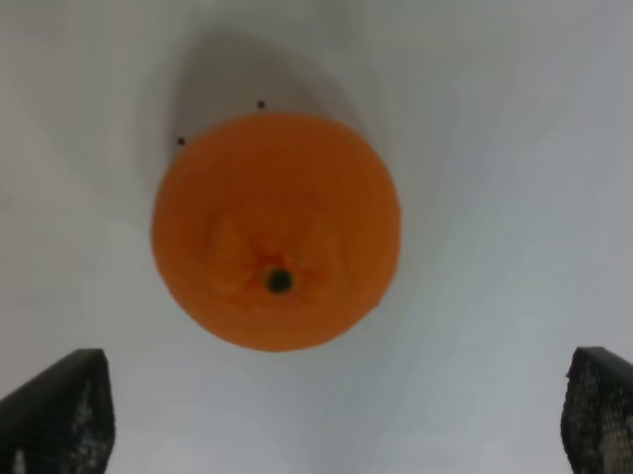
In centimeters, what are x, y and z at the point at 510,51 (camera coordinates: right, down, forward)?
(7.0, -6.8, 21.6)

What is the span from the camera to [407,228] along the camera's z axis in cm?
23.8

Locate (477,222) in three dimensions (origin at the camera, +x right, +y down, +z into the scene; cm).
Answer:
(6.5, -0.7, 23.7)

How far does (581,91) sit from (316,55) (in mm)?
97

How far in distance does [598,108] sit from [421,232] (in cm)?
7.9

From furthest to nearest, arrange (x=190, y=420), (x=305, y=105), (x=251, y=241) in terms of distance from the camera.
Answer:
1. (x=190, y=420)
2. (x=305, y=105)
3. (x=251, y=241)

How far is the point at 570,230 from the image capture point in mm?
237

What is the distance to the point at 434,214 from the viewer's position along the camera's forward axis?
0.236 meters

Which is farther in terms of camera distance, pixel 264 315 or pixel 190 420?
pixel 190 420

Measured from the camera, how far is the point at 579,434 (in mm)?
109

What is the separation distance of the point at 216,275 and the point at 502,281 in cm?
12.5

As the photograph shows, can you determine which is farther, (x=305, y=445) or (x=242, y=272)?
(x=305, y=445)

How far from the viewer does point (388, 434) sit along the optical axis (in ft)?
0.889

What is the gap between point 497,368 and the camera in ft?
0.849

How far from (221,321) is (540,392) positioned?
0.501ft

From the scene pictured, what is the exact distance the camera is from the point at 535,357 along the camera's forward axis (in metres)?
0.257

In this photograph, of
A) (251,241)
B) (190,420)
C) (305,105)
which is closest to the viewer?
(251,241)

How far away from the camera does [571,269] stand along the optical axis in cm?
24.3

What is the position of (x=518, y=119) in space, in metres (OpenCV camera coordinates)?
(0.076, -0.045, 0.224)

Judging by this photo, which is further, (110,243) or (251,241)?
(110,243)

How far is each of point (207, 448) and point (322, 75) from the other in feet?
0.570

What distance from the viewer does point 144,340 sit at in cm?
25.7

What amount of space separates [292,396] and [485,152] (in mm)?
133
